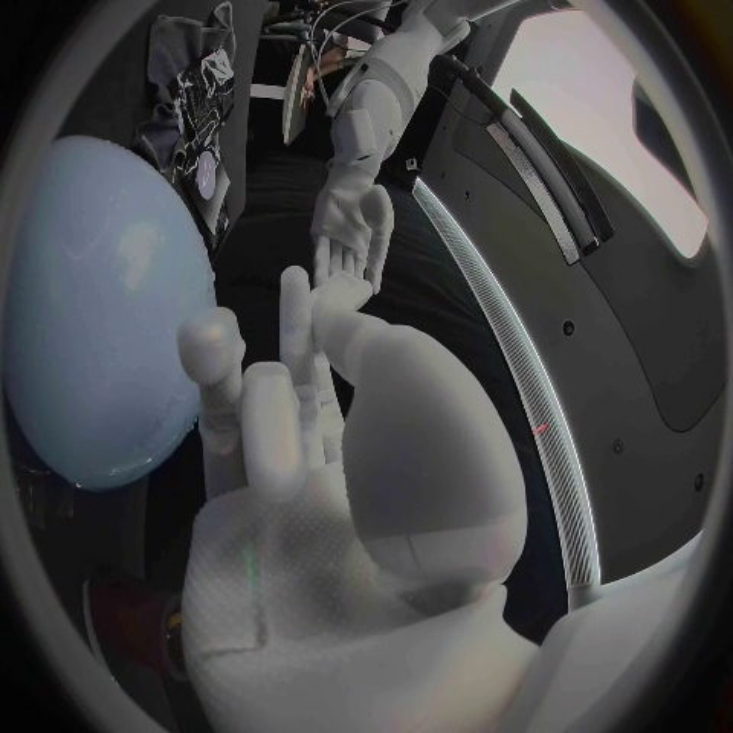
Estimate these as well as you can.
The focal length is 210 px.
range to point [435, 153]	197 centimeters.
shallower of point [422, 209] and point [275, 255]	Point [275, 255].
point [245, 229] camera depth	98 centimeters.
